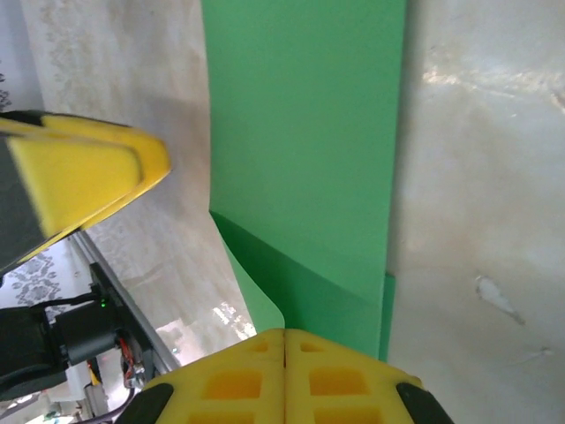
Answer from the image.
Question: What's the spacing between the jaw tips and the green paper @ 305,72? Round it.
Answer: 8 centimetres

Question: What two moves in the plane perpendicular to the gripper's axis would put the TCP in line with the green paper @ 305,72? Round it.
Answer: right: 1 centimetre, then up: 7 centimetres

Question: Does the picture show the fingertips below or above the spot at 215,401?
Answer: above

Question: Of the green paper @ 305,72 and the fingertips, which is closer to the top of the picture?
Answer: the green paper @ 305,72

